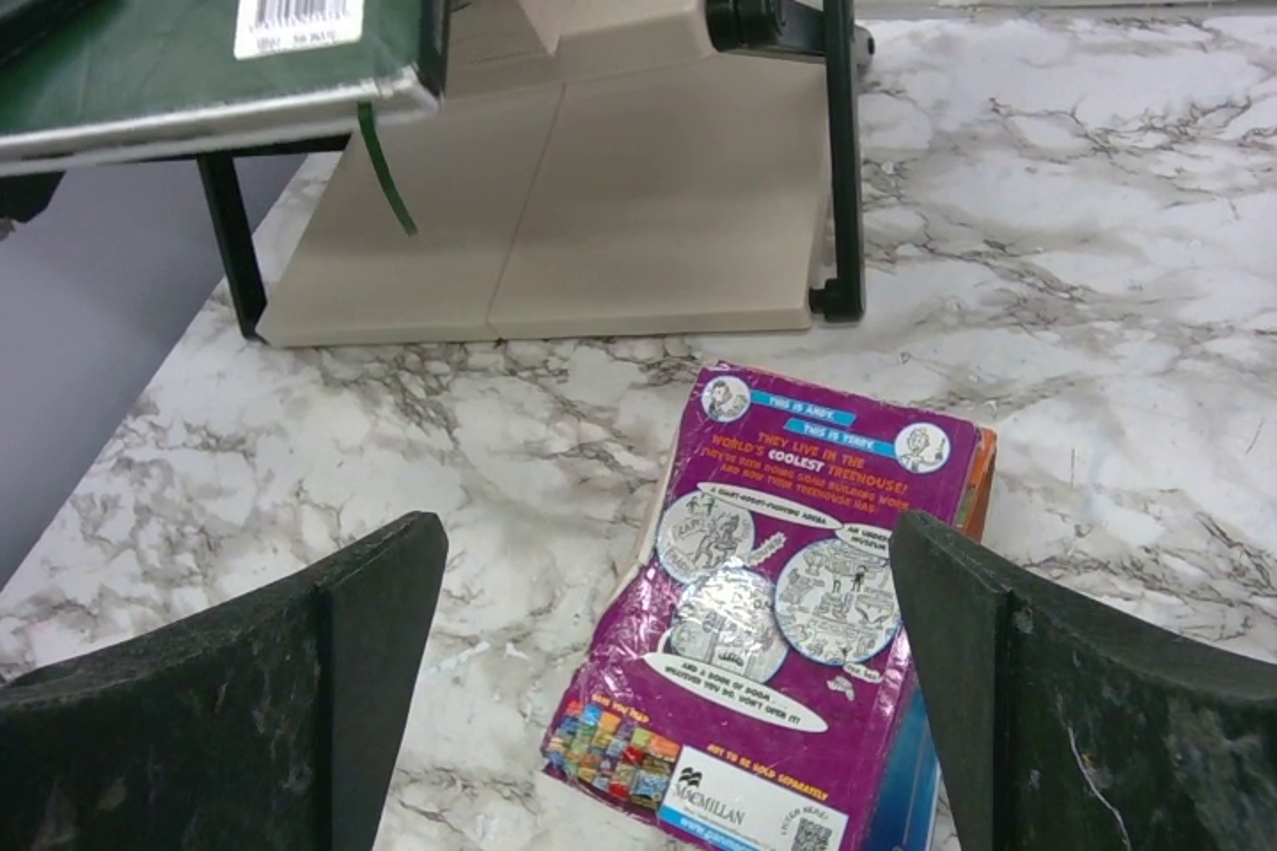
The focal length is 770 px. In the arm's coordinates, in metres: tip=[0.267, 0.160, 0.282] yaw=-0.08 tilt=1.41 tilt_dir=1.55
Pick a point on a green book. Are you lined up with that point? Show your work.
Green book: at (172, 78)
Where the gripper would land if lowered vertically: (829, 695)
Error right in the image ≈ -0.114 m
Error up in the image ≈ 0.117 m
Image right, in the arm's axes = (cos(yaw), sin(yaw)) = (cos(-0.08), sin(-0.08)) = (0.997, -0.080)
Image up, in the arm's axes = (-sin(yaw), cos(yaw)) = (0.080, 0.997)
Move = error right * image right + error up * image up = -0.114 * (0.997, -0.080) + 0.117 * (0.080, 0.997) = (-0.104, 0.126) m
New position = tip + move = (0.267, 0.160) + (-0.104, 0.126) = (0.163, 0.286) m
Length of the move = sqrt((-0.104)^2 + 0.126^2) = 0.163 m
Lined up (within 0.02 m)? 0.163 >= 0.02, so no
